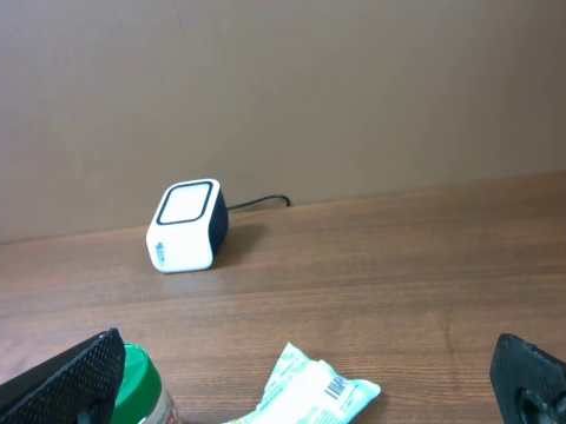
Operator: Lining up with the white crinkled packet — what's the left/right and up/down move for the gripper, in millimeters?
Robot: right: 3 millimetres and down: 158 millimetres
Operator: How far should the end effector advance along its axis to be level with the jar, in millimeters?
Robot: 88 millimetres
Operator: How should I move — left/right, up/down — so the gripper aims at the jar, in millimeters?
Robot: left: 100 millimetres and down: 133 millimetres
Operator: From the tips of the fingers, how far forward along the approach axis is the white crinkled packet, in millimeters?
Robot: 117 millimetres
